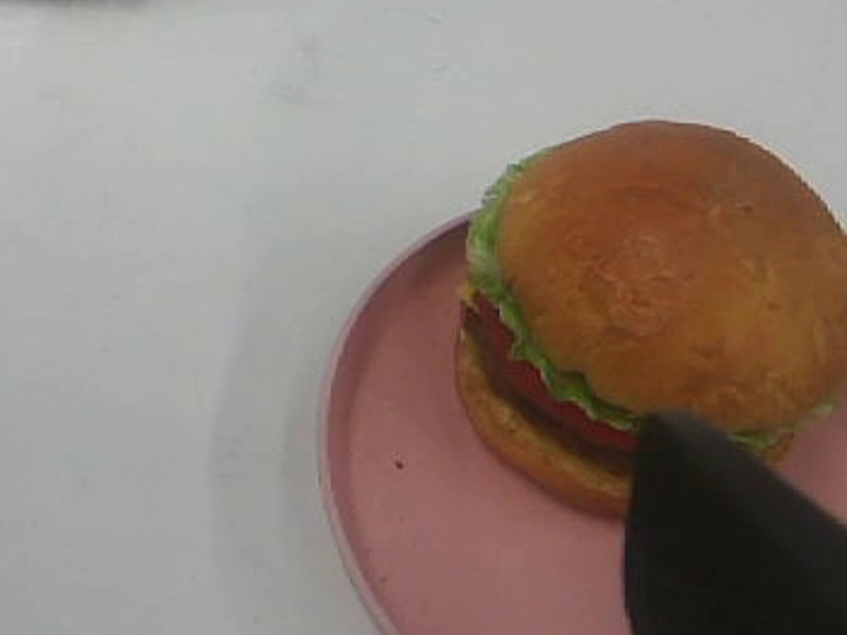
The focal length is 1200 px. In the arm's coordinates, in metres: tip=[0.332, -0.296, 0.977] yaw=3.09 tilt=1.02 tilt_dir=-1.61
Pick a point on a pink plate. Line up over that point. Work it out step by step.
Pink plate: pixel (486, 585)
Where the gripper would land: below the picture
Offset right in the picture ~ 0.059 m
Offset up in the picture ~ 0.072 m
Picture right, in the arm's axes = (cos(yaw), sin(yaw)) = (cos(3.09), sin(3.09)) = (-0.999, 0.052)
Picture up, in the arm's axes = (-sin(yaw), cos(yaw)) = (-0.052, -0.999)
Move = offset right * picture right + offset up * picture up = 0.059 * (-0.999, 0.052) + 0.072 * (-0.052, -0.999) = (-0.063, -0.069) m
Target = tip + move = (0.332, -0.296) + (-0.063, -0.069) = (0.269, -0.365) m
Length of the move = sqrt((-0.063)**2 + (-0.069)**2) = 0.093 m
Lined up before the move (within 0.02 m)? 0.093 >= 0.02, so no
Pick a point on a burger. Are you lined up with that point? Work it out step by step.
Burger: pixel (659, 305)
Where the gripper would land: below the picture
Offset right in the picture ~ 0.099 m
Offset up in the picture ~ 0.118 m
Picture right, in the arm's axes = (cos(yaw), sin(yaw)) = (cos(3.09), sin(3.09)) = (-0.999, 0.052)
Picture up, in the arm's axes = (-sin(yaw), cos(yaw)) = (-0.052, -0.999)
Move = offset right * picture right + offset up * picture up = 0.099 * (-0.999, 0.052) + 0.118 * (-0.052, -0.999) = (-0.105, -0.113) m
Target = tip + move = (0.332, -0.296) + (-0.105, -0.113) = (0.227, -0.409) m
Length of the move = sqrt((-0.105)**2 + (-0.113)**2) = 0.154 m
Lined up (within 0.02 m)? 0.154 >= 0.02, so no
